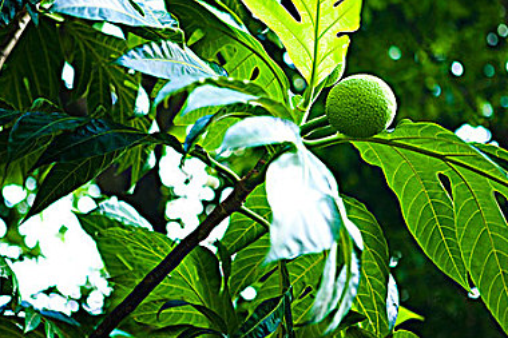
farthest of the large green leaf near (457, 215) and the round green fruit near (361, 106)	The large green leaf.
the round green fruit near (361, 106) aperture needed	0.088 m.
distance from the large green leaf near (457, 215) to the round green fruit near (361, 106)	0.303 m.
